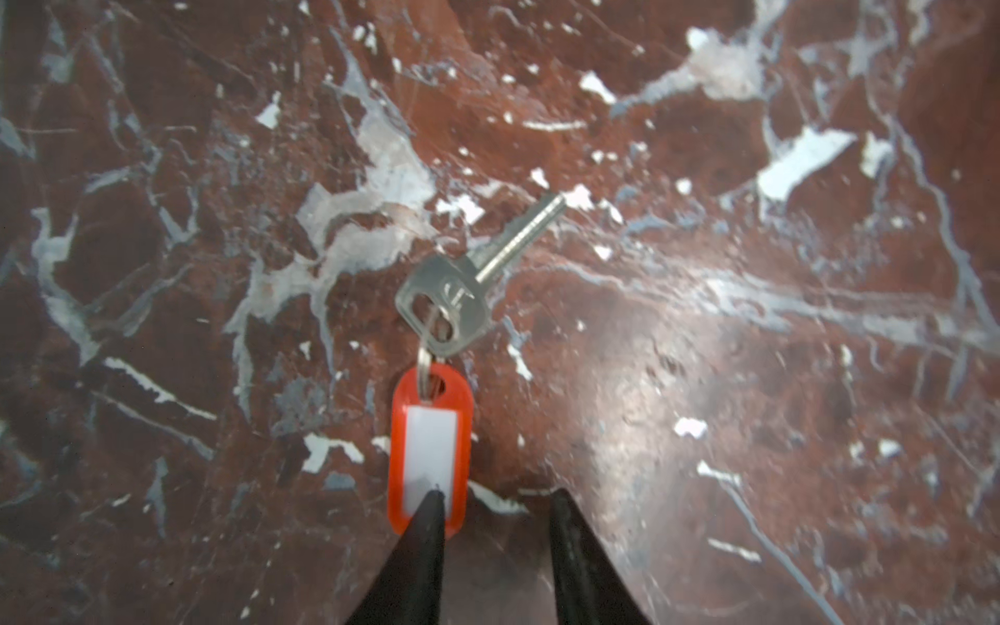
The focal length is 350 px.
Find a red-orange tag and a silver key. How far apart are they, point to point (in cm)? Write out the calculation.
Red-orange tag: at (432, 428), depth ≈ 9.9 cm
Silver key: at (453, 283), depth ≈ 9.7 cm
Difference across the image ≈ 3.9 cm
Depth difference = 9.9 - 9.7 = 0.2 cm
Total distance = √(difference across the image² + depth difference²) = √(3.9² + 0.2²) = 3.9 cm
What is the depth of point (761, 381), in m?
0.098
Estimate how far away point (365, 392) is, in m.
0.100
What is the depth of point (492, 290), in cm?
9.8
